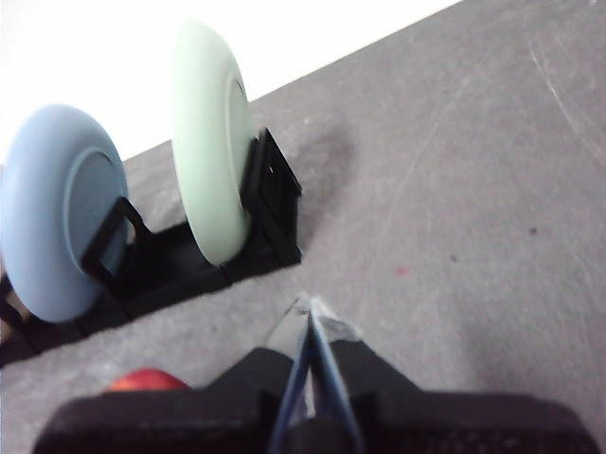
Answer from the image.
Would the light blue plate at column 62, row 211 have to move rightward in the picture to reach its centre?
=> yes
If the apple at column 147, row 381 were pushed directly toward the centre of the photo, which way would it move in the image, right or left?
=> right
